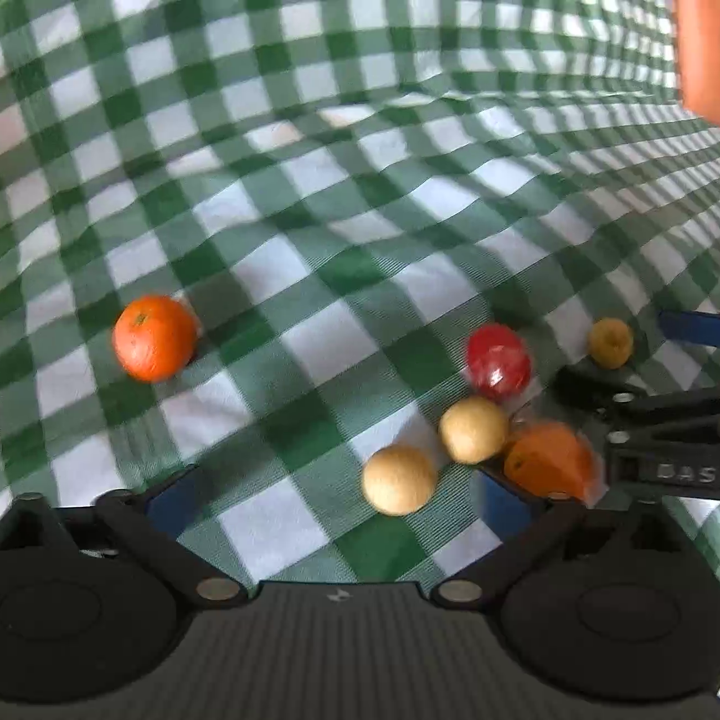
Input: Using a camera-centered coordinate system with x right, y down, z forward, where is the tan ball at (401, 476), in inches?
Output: (0.8, 1.4, 5.4)
